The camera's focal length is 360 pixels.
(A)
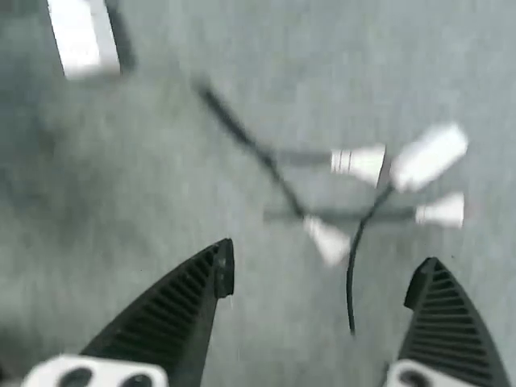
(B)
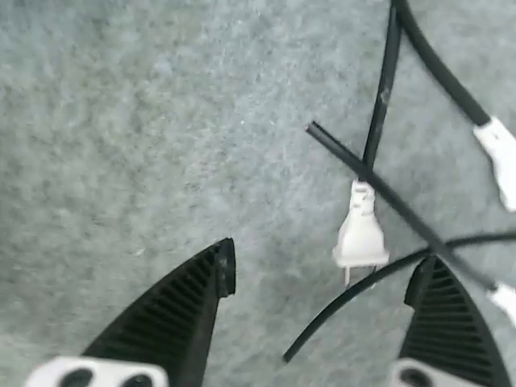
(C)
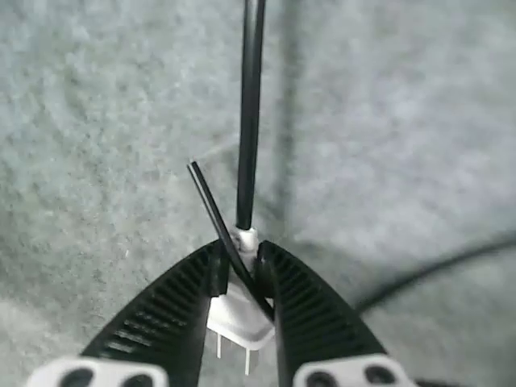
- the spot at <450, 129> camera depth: 9.6 cm
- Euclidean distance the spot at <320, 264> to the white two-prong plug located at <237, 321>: 3.5 cm
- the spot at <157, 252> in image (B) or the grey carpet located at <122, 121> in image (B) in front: the grey carpet located at <122, 121> in image (B)
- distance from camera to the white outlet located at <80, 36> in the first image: 23.0 cm
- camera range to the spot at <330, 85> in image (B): 14.7 cm
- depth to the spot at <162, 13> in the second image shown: 13.6 cm
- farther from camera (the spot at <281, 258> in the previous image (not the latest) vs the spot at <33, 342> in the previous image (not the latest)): the spot at <33, 342> in the previous image (not the latest)
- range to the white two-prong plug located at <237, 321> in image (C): 12.3 cm
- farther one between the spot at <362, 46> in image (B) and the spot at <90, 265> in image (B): the spot at <90, 265> in image (B)
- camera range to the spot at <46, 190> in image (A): 24.4 cm
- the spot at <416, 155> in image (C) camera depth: 10.2 cm
